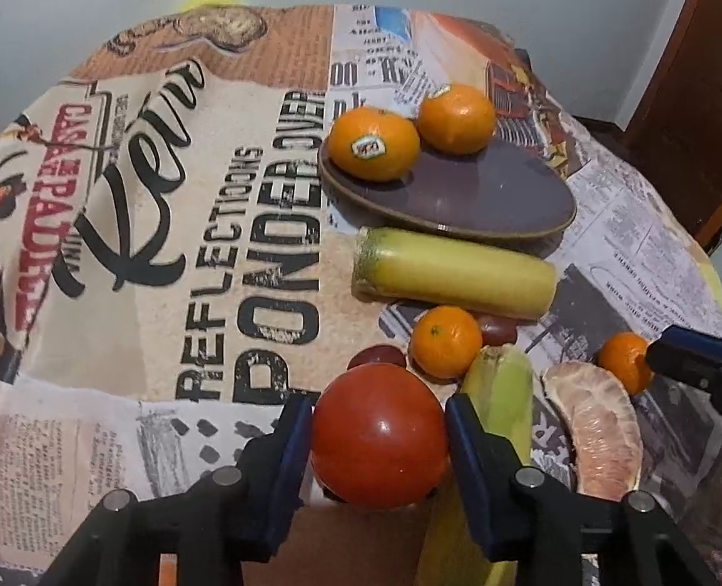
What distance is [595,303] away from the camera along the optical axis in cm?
22.8

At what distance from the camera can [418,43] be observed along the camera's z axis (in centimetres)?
43.5

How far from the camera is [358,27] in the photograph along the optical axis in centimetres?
45.6

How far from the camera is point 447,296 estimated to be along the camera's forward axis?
197 millimetres

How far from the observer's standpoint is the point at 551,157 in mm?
336

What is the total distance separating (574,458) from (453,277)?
0.367 ft

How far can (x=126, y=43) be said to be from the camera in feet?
1.103

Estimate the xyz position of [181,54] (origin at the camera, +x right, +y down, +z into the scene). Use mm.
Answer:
(-201, -263, 331)

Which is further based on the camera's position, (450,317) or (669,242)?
(669,242)

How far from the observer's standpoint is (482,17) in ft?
3.794

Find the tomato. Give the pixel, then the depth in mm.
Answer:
[380,434], 103 mm

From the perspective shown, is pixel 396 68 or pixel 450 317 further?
pixel 396 68

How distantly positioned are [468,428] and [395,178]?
0.199 meters

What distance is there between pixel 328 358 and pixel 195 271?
3.56 inches

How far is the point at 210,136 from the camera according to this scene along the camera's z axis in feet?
0.959

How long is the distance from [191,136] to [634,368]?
362 millimetres

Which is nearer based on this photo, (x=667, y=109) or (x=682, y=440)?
(x=682, y=440)

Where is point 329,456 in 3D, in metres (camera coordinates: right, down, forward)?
(-0.010, 0.048, 0.105)
